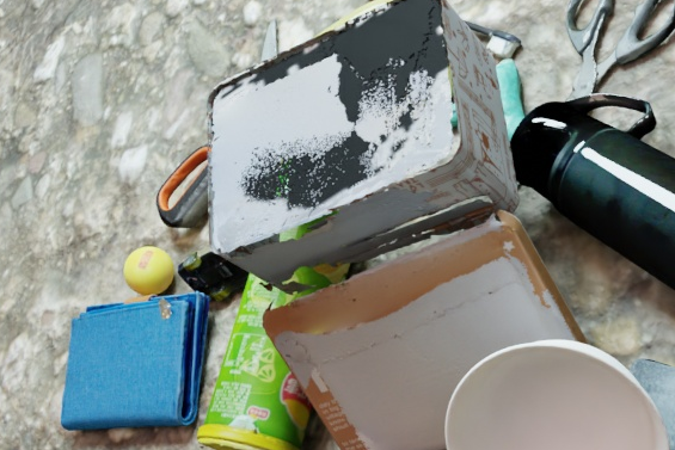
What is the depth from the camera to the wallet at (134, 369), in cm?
86.0
